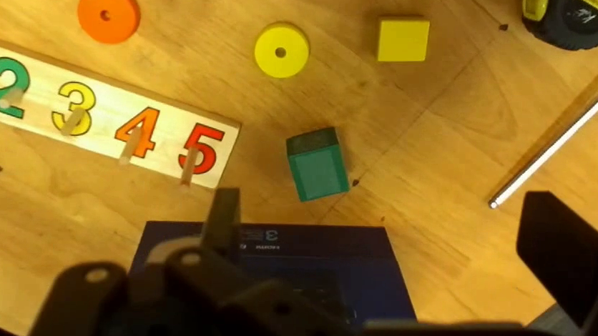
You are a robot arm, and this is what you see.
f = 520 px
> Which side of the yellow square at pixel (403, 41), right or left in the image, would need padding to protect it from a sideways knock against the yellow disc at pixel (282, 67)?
Left
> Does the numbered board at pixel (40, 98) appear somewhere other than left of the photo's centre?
No
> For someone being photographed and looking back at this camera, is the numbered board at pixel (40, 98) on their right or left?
Right
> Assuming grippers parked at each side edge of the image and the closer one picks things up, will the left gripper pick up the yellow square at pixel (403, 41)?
No
